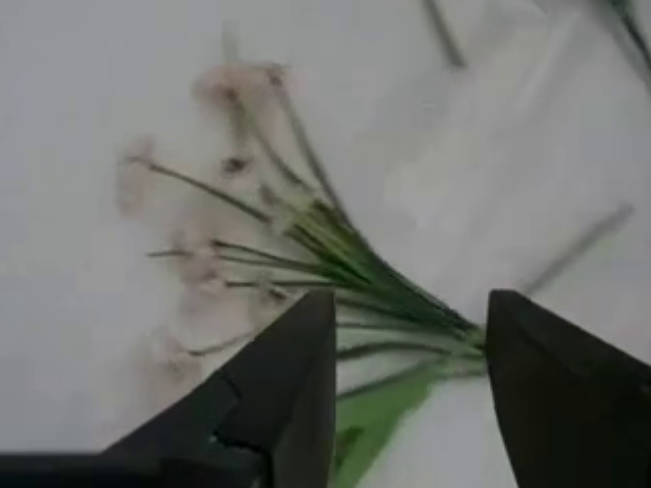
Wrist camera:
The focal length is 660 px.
Of the pale white sprig at column 281, row 234 and the surface at column 454, row 3, the shallower in depth is the pale white sprig at column 281, row 234.
Measured from the camera, the surface at column 277, row 171 is 34 cm away.
The direct distance between the pale white sprig at column 281, row 234 and the surface at column 182, row 289 works out to 6 cm.
Ranking the surface at column 182, row 289 and the surface at column 560, row 13 by depth, the farther comes out as the surface at column 560, row 13.
The surface at column 397, row 245 sits 35 cm from the camera.
Measured from the camera, the surface at column 96, row 440 is 28 cm away.
